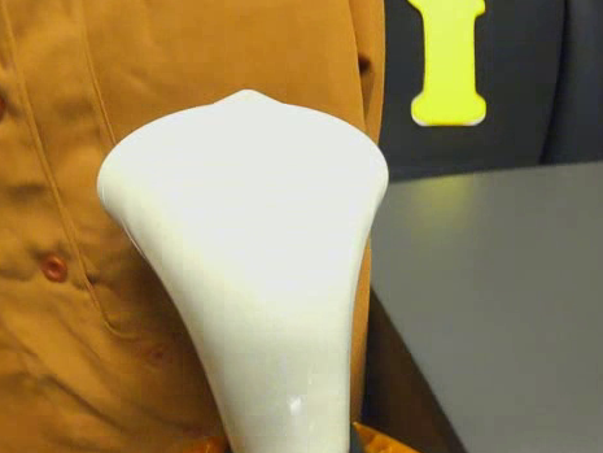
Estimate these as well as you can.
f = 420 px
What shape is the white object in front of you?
It is wide and rounded at the top with a small peak, and narrows toward the bottom.
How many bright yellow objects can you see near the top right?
Just one.
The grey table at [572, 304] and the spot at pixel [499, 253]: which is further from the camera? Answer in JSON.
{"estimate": "spot at pixel [499, 253]"}
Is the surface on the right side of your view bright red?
No, the surface on the right is grey.
